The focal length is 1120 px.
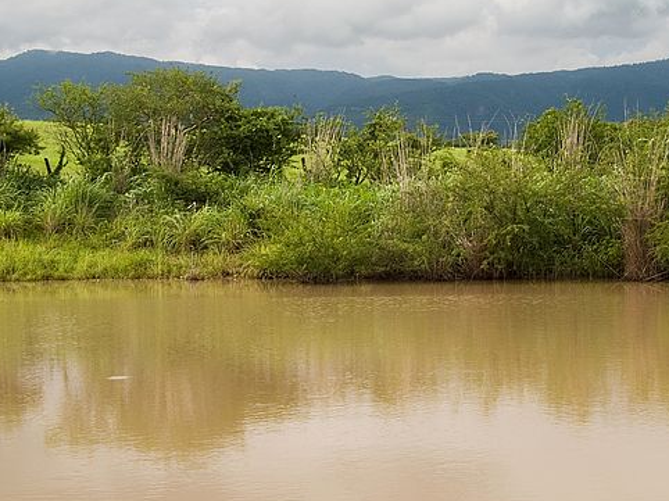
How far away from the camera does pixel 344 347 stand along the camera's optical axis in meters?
10.7

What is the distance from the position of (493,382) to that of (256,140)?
19.3m

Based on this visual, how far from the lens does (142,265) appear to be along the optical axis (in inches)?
726

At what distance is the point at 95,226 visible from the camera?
20.4 meters

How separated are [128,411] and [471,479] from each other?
2943mm

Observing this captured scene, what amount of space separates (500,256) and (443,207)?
3.92 ft

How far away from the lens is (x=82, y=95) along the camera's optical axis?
26632 mm

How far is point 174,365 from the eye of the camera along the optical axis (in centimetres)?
971

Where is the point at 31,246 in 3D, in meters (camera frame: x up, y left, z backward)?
(0.08, 5.01, -18.97)

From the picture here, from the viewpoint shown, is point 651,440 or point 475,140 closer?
point 651,440

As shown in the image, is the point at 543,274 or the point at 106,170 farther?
the point at 106,170

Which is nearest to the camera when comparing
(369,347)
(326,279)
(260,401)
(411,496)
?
(411,496)

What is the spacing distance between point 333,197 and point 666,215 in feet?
19.0

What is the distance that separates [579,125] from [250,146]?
985 cm

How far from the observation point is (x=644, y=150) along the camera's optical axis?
17.0 metres

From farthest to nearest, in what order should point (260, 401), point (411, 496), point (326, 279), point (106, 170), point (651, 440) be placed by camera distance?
point (106, 170)
point (326, 279)
point (260, 401)
point (651, 440)
point (411, 496)

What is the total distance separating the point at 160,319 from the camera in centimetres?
1297

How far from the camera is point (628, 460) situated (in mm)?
6194

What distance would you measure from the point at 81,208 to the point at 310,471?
50.3ft

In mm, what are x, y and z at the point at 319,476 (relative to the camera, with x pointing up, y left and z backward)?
(-1189, 74, -5951)

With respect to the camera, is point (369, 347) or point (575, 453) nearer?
point (575, 453)

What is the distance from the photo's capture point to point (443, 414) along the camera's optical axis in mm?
7531

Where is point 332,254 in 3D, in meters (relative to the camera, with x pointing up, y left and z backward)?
(-0.06, 0.03, -17.13)
